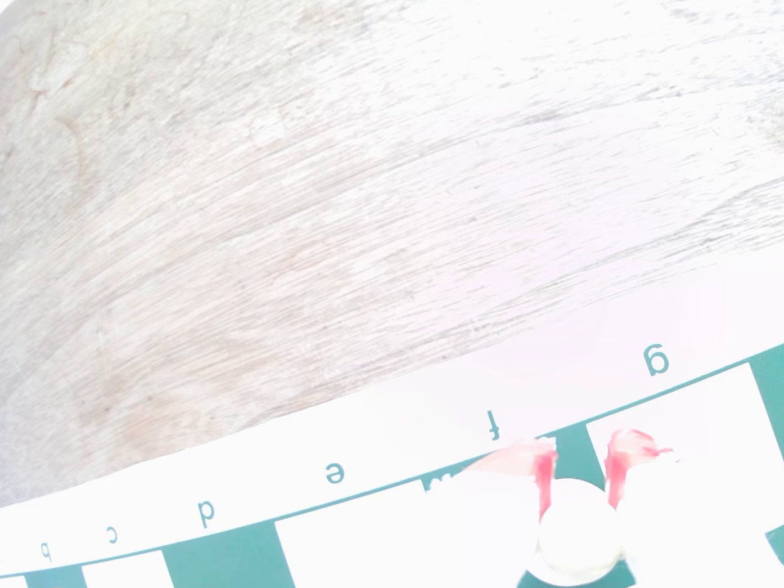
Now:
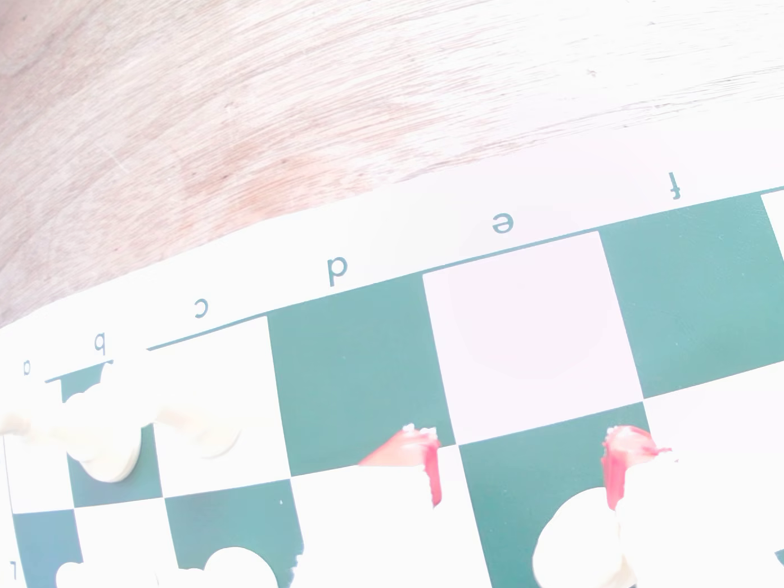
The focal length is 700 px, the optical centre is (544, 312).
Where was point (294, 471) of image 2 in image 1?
out of view
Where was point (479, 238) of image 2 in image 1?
[316, 487]
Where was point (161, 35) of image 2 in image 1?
[39, 237]
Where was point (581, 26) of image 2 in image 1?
[399, 233]
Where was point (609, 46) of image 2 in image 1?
[427, 258]
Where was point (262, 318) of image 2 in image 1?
[158, 551]
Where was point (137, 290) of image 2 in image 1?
[62, 509]
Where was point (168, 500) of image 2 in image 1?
out of view
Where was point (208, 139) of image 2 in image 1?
[88, 367]
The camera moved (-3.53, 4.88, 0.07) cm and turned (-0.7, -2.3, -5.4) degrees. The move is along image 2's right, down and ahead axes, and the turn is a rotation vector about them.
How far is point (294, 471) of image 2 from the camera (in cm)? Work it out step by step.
Same point in image 1: out of view, so can't triangulate
Depth by eye ≈ 13.6 cm
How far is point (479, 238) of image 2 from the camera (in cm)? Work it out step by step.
Same point in image 1: (316, 487)
Lens distortion: too large to triangulate
Depth by eye ≈ 14.7 cm
